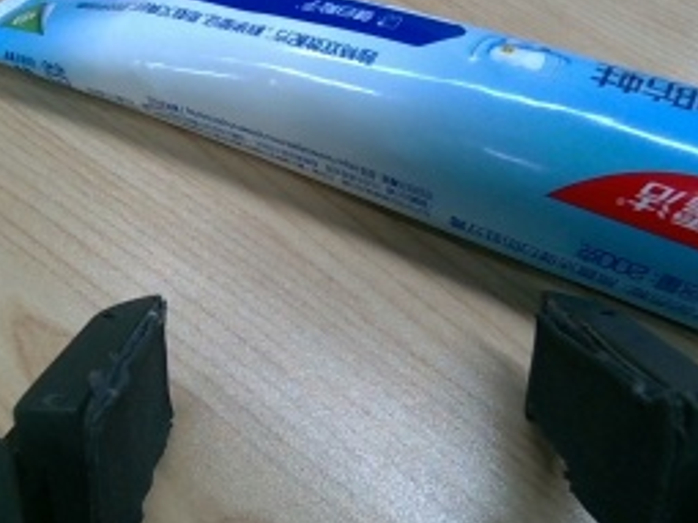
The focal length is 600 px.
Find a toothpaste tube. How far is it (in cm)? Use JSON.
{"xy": [431, 124], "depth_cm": 10.4}
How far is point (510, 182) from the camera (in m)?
0.10
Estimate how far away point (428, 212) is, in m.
0.11
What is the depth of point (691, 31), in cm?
15.9
